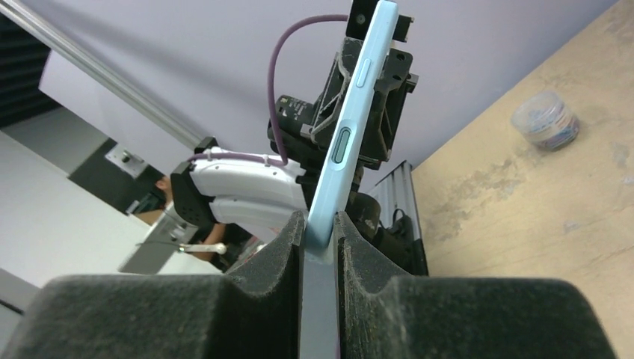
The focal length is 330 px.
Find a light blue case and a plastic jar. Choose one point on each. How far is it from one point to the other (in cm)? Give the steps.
Light blue case: pixel (329, 201), depth ≈ 14.3 cm
Plastic jar: pixel (544, 120), depth ≈ 39.0 cm
Gap across the image ≈ 27.9 cm
Depth gap = 39.0 − 14.3 = 24.7 cm
Total distance = √(gap across the image² + depth gap²) = √(27.9² + 24.7²) = 37.3 cm
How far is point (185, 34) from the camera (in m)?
0.656
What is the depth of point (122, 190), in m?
1.120
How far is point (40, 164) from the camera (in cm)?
264.0
